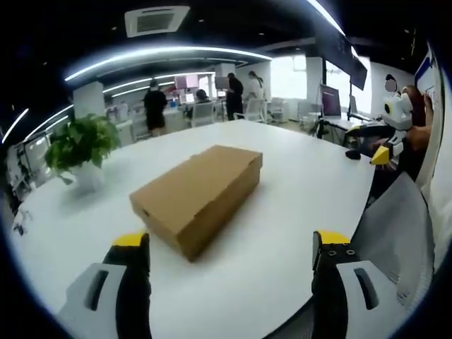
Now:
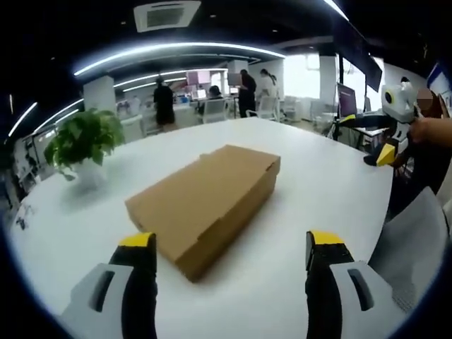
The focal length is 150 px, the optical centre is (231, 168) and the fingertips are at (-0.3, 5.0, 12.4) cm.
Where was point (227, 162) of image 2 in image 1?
[216, 160]
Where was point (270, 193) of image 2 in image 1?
[256, 185]
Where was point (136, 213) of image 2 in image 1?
[140, 202]
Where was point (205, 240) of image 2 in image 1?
[201, 218]
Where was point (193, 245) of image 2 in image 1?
[192, 221]
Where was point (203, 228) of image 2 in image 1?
[199, 208]
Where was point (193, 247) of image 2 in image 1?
[192, 222]
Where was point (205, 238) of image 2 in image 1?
[202, 215]
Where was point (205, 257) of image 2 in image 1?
[201, 235]
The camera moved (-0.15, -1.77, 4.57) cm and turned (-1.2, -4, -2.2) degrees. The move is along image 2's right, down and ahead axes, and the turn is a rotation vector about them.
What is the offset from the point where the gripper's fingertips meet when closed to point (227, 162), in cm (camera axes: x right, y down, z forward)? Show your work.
Same point in image 1: (216, 160)
Lens distortion: small
Corrected for the turn = (216, 160) rotated by (1.2, 4, 2.2) degrees = (227, 157)
Shift in y = 157 - 162 = -5 px, too small to triangulate
Estimated depth ~ 31.6 cm
Right of the camera ~ -1.0 cm
Down from the camera ~ -1.2 cm
Offset = (right, down, depth) - fingertips = (-1.0, -1.2, 31.6) - (-0.3, 5.0, 12.4) = (-0.7, -6.2, 19.2) cm
Between the fingers? no
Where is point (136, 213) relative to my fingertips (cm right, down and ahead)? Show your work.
Same point in image 1: (140, 202)
Lens distortion: too large to triangulate
Estimated depth ~ 18.4 cm
Right of the camera ~ -14.3 cm
Down from the camera ~ 6.8 cm
Offset = (right, down, depth) - fingertips = (-14.3, 6.8, 18.4) - (-0.3, 5.0, 12.4) = (-14.0, 1.8, 6.0) cm
Between the fingers? no
